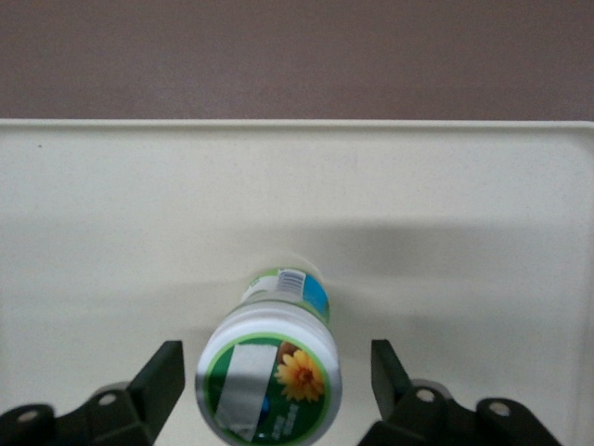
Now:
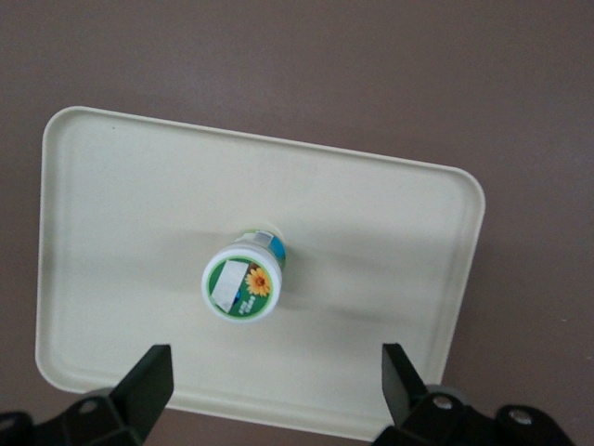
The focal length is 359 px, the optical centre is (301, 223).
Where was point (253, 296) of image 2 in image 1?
[295, 405]
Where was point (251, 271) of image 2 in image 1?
[283, 359]
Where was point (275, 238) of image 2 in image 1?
[308, 277]
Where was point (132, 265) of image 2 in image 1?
[99, 347]
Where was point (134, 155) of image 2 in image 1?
[76, 183]
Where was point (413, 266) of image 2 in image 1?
[530, 288]
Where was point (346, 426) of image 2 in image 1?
out of view
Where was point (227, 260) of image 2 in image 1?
[237, 345]
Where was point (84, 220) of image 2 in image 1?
[19, 291]
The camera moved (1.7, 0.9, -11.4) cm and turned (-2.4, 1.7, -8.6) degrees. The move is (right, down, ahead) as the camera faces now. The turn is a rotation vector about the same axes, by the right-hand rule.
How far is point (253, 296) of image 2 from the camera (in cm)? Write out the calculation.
Same point in image 1: (295, 405)
Lens distortion: small
Without the rotation = (295, 405) rotated by (2.4, -1.7, 8.6) degrees = (259, 383)
Shift in y = 383 - 296 = 87 px
Pixels from centre = 383 - 223 = 160 px
Depth = (focal length * move down - pixels from centre * move ahead) / shift = (359 * 0.9 - 160 * (-11.4)) / 87 = (323.1 - (-1824)) / 87 = 2147.1 / 87 = 24.7 cm
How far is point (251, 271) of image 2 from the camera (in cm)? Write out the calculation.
Same point in image 1: (283, 359)
Lens distortion: small
Without the rotation = (283, 359) rotated by (2.4, -1.7, 8.6) degrees = (254, 338)
Shift in y = 338 - 271 = 67 px
Pixels from centre = 338 - 223 = 115 px
Depth = (focal length * move down - pixels from centre * move ahead) / shift = (359 * 0.9 - 115 * (-11.4)) / 67 = (323.1 - (-1311)) / 67 = 1634.1 / 67 = 24.4 cm
